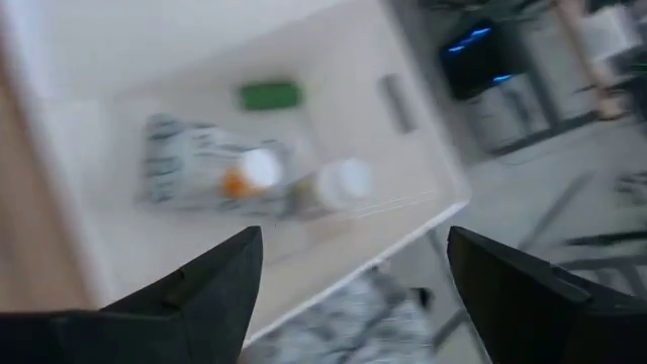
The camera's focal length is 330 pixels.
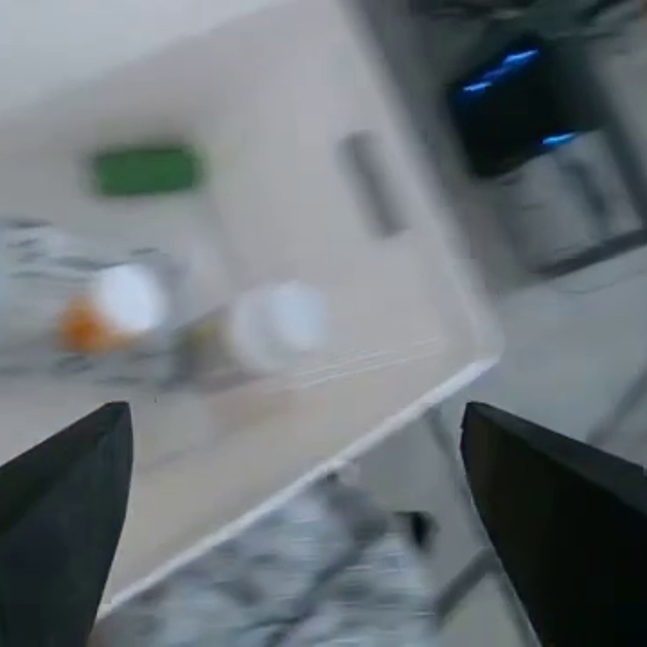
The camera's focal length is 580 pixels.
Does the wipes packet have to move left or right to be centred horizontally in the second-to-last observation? right
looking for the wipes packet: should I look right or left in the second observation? left
